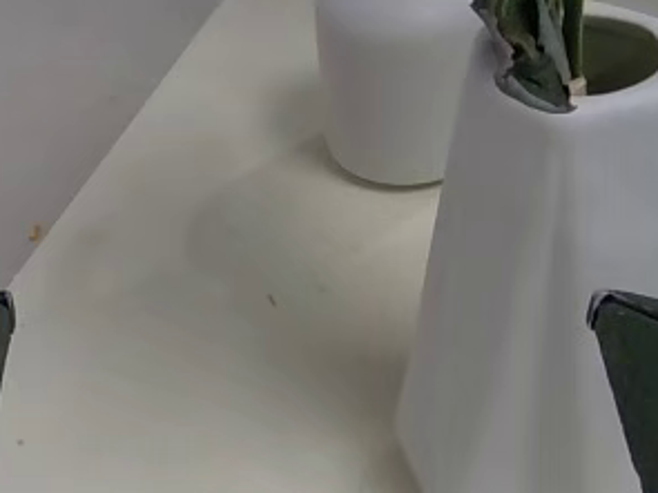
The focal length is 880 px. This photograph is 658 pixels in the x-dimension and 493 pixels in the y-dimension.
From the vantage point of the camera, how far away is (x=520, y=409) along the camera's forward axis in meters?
0.196

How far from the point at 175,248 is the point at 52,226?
0.193 ft

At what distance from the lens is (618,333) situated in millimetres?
104

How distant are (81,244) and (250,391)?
11.1 cm

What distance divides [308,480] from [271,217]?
127mm

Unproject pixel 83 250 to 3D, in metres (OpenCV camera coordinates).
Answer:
(-0.100, 0.002, 0.351)

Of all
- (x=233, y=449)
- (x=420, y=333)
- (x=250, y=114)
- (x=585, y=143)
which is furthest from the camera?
(x=250, y=114)

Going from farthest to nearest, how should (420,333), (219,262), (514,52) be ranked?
(219,262) → (420,333) → (514,52)

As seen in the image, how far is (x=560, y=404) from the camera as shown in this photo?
0.195 m

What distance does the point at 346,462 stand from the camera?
26.2 centimetres

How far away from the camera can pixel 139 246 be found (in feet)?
1.146

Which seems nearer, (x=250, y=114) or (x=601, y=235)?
(x=601, y=235)

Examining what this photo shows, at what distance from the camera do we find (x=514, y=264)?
0.178 meters

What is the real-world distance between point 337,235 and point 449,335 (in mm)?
152

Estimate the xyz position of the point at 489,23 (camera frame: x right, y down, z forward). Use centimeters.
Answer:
(2.3, -3.2, 13.0)

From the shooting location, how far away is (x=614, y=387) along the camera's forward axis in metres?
0.106

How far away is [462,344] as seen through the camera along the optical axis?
0.194 meters

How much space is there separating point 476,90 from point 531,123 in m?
0.014

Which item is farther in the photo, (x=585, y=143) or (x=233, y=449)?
(x=233, y=449)

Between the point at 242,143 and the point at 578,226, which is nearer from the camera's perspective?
the point at 578,226

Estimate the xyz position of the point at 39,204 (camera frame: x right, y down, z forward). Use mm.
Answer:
(-128, -19, 376)

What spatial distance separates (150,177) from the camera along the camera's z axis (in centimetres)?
38.2
